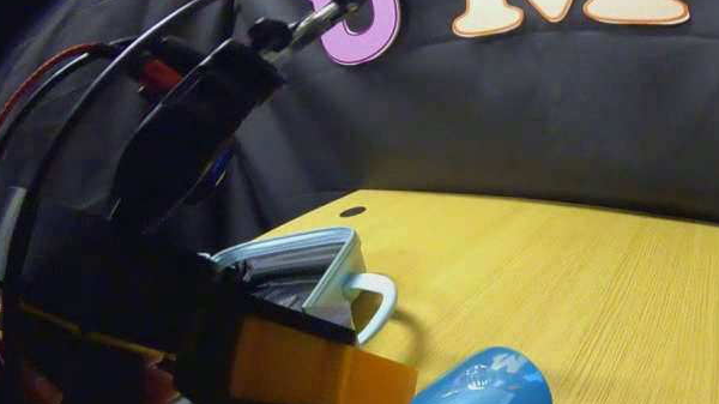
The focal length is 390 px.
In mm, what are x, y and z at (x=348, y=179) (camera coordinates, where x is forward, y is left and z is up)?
(972, 30, 64)

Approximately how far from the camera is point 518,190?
656 millimetres

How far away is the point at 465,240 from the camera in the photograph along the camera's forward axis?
0.540 meters

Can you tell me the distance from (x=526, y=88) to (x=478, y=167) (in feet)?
0.642

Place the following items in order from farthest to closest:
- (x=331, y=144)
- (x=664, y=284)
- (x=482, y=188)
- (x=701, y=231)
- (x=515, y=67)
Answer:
1. (x=331, y=144)
2. (x=482, y=188)
3. (x=515, y=67)
4. (x=701, y=231)
5. (x=664, y=284)

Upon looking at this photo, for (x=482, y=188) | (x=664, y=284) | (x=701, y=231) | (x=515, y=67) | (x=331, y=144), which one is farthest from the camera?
(x=331, y=144)

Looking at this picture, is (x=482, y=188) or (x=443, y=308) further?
(x=482, y=188)

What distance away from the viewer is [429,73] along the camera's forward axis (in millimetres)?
688

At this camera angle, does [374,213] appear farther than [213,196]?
No

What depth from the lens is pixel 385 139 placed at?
0.830m

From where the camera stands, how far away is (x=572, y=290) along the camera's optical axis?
13.68 inches

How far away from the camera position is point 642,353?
8.94 inches

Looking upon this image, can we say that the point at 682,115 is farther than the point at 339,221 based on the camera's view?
No

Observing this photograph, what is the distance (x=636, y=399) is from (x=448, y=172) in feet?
1.991

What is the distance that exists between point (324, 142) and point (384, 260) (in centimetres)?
52.1

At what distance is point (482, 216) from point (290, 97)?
0.646 m

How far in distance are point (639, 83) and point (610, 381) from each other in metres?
0.479

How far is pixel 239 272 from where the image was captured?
0.542m

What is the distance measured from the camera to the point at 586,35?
47.3 cm

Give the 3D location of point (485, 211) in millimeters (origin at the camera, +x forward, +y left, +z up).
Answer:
(640, -214, -16)

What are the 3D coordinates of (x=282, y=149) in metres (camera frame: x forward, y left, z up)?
(1.101, 0.229, 0.177)

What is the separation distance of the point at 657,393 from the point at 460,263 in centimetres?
31.0

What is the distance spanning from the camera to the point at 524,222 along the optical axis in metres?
0.555
